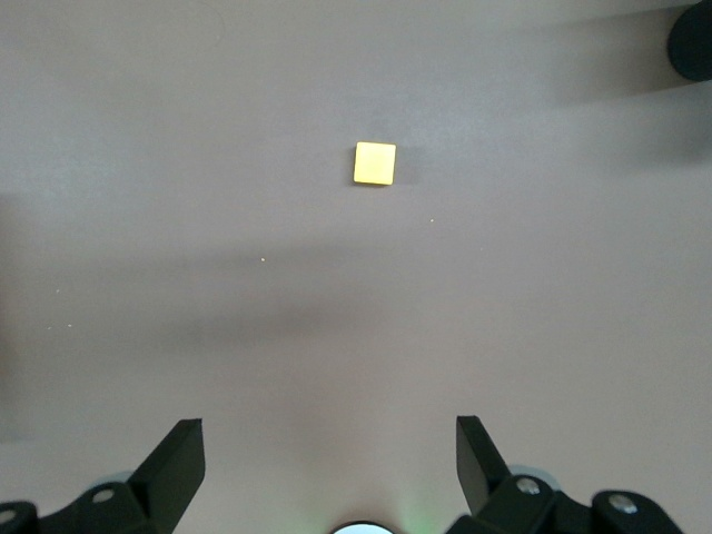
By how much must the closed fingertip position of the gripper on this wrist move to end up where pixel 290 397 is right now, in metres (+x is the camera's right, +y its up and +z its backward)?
(-0.094, -0.139, -0.499)

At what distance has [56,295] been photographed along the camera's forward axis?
2.086 ft

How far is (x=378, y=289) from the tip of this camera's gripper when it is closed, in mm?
465

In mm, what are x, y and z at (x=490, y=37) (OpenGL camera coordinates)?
(171, 301, -556)

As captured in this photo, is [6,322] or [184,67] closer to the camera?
[184,67]

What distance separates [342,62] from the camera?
1.855 ft

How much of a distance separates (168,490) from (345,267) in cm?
50.4

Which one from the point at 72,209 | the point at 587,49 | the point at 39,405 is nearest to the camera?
the point at 587,49

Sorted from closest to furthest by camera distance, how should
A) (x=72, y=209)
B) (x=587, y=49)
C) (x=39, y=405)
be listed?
(x=587, y=49) → (x=72, y=209) → (x=39, y=405)

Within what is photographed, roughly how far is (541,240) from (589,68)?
0.23 metres

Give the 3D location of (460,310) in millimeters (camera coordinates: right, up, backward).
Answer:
(148, -62, -630)

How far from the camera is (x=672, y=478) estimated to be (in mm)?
680

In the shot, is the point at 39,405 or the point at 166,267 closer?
the point at 166,267

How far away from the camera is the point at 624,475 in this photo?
680 mm

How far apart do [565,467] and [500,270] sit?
34.4 cm

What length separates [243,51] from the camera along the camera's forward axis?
56.4 cm

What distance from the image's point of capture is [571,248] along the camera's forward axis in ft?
2.00

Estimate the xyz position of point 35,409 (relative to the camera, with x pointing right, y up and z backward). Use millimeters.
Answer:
(-513, -224, -675)

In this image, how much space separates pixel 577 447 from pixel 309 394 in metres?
0.43

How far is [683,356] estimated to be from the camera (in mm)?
638

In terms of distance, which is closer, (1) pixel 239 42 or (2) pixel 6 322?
(1) pixel 239 42

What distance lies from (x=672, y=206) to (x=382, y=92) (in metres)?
0.43

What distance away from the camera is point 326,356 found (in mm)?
648

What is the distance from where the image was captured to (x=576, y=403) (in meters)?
0.66

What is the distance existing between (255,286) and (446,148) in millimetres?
333

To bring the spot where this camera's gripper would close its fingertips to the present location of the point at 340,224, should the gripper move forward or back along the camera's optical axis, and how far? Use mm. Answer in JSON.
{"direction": "forward", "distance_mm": 444}

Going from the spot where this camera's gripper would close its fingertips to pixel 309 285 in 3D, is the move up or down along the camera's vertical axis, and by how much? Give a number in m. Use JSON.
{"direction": "up", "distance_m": 0.036}
